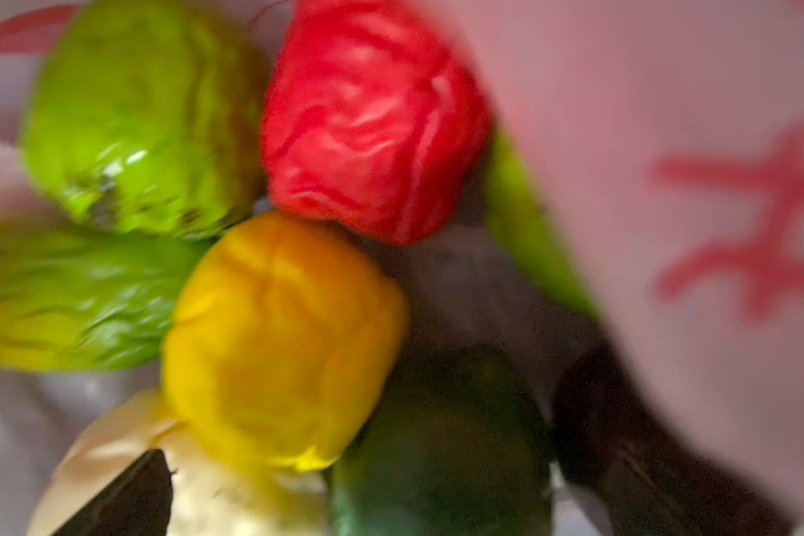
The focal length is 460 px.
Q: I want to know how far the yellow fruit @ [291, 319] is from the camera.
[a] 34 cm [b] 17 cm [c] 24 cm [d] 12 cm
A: d
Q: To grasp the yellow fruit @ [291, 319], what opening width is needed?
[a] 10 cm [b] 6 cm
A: b
